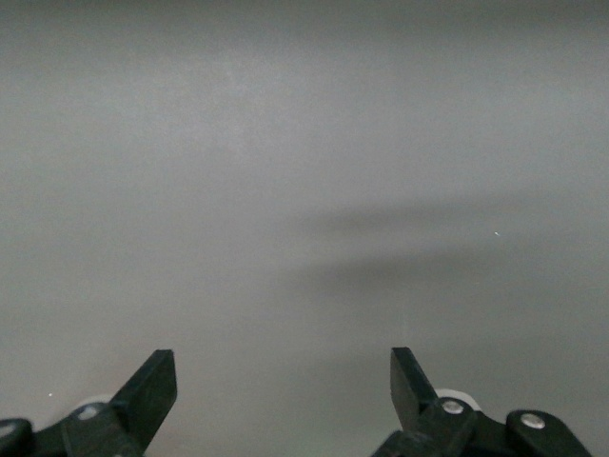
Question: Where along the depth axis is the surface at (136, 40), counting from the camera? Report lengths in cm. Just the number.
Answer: 45.9

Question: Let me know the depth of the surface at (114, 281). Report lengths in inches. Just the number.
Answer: 21.0

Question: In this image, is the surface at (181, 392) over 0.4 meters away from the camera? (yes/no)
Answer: Yes

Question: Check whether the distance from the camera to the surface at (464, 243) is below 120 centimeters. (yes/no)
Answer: Yes

